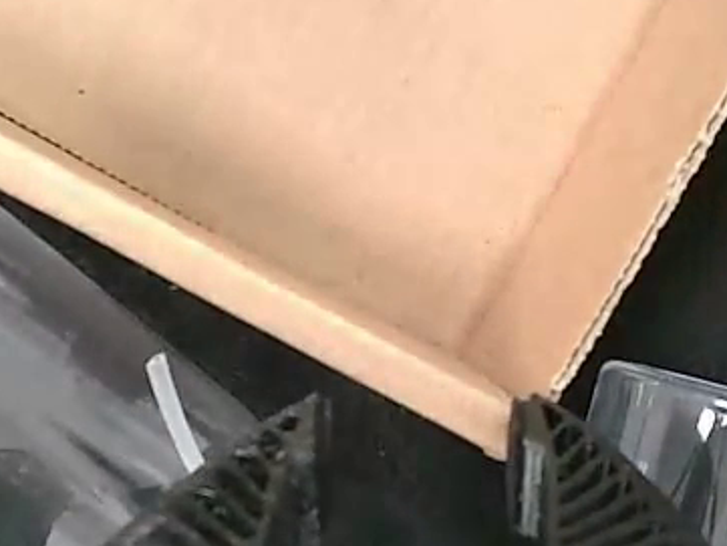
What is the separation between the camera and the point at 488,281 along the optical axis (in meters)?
0.17

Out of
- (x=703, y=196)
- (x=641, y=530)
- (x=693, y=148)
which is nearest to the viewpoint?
(x=641, y=530)

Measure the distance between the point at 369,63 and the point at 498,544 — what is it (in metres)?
0.09

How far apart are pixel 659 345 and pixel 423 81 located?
0.219 ft

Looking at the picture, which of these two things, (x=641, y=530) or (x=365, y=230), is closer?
(x=641, y=530)

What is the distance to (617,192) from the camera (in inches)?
5.82

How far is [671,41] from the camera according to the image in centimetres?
15.9

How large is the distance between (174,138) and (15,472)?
0.218 feet

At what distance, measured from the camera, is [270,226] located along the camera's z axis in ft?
0.55

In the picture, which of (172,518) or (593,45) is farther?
(593,45)

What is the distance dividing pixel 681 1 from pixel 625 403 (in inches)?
2.86

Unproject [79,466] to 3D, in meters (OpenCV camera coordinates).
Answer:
(-0.051, 0.035, 0.166)

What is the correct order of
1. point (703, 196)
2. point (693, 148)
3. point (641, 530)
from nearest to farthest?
point (641, 530) < point (693, 148) < point (703, 196)

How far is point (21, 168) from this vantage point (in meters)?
0.12

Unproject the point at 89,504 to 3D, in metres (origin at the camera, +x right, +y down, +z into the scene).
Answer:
(-0.049, 0.042, 0.166)

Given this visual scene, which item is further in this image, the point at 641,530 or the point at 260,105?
the point at 260,105

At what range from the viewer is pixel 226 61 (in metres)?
0.17

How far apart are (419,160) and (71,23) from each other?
66 millimetres

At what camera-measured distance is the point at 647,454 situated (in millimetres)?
161

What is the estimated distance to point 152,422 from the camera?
0.17m

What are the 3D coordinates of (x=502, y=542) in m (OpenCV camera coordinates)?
(0.027, 0.052, 0.172)

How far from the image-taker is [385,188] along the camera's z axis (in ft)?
0.55

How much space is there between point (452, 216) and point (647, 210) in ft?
0.14
